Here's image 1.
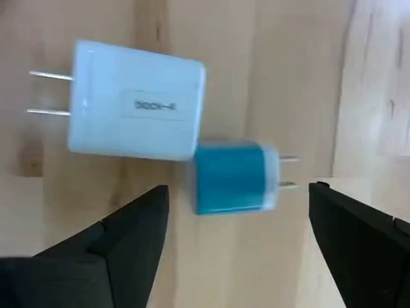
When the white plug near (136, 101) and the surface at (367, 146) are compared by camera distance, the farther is the surface at (367, 146).
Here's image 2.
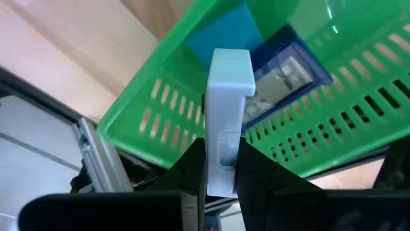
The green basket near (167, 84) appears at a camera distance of 15.3 centimetres.
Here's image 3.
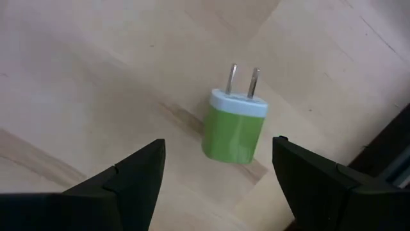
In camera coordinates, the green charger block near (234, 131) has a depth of 11.9 centimetres.
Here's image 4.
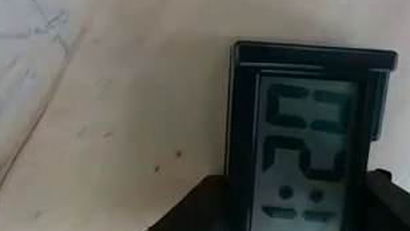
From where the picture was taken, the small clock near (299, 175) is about 9.5 centimetres away.
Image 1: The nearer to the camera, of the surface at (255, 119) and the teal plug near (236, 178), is the teal plug near (236, 178).
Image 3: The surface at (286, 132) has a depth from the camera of 15.1 centimetres.
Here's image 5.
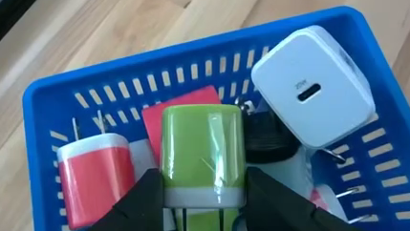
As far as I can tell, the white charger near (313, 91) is 10.8 centimetres from the camera.
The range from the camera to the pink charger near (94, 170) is 11.5 centimetres.
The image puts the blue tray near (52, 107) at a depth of 12.4 centimetres.
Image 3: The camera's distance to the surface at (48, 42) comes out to 12.1 centimetres.
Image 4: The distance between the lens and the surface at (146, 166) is 10.8 centimetres.
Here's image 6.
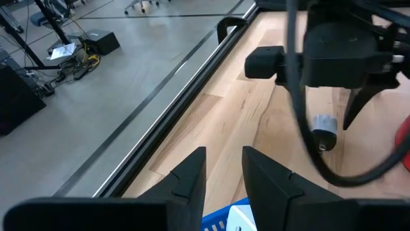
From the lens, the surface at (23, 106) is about 197.7 centimetres away.
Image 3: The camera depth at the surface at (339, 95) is 14.8 centimetres.
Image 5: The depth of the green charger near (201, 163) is 9.5 centimetres.
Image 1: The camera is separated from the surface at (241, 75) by 13.7 centimetres.
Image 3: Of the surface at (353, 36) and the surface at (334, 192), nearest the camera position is the surface at (334, 192).
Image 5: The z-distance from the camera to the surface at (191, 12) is 20.6 centimetres.
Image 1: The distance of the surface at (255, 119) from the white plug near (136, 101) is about 6.6 centimetres.
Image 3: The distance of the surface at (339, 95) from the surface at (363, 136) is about 4.1 centimetres.
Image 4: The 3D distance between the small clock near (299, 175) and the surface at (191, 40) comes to 4.0 centimetres.
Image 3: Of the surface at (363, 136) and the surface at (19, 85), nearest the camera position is the surface at (19, 85).
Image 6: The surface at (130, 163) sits 28.3 centimetres from the camera.
